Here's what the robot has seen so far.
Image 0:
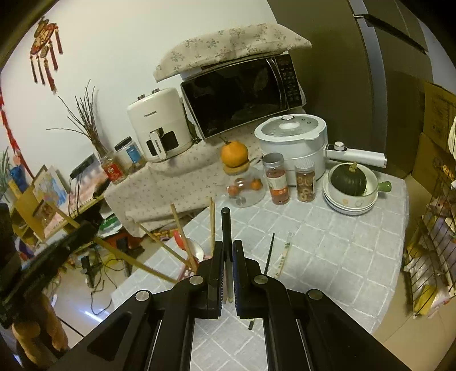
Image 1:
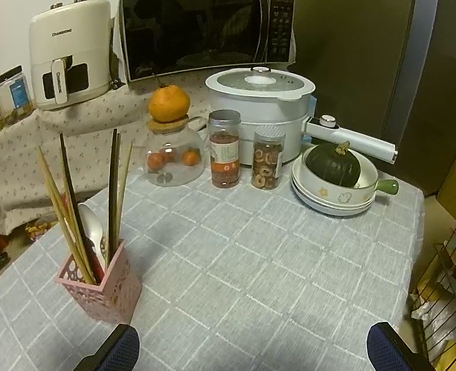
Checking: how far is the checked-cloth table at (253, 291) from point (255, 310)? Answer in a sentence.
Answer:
I get 3.2 centimeters.
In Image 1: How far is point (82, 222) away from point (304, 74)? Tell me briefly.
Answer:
92.4 centimeters or so.
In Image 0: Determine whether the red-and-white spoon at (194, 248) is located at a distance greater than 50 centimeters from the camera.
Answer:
No
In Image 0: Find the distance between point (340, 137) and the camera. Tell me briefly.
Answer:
Looks like 69.8 centimeters.
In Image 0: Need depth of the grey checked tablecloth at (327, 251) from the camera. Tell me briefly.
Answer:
34.9 centimeters.
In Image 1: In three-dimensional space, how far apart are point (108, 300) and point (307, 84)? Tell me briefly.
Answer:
Best guess: 54.9 centimeters.
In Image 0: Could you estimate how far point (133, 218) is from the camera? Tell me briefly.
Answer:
78.7 centimeters, roughly.
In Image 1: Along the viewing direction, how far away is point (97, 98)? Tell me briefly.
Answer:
Close to 66.8 centimeters.
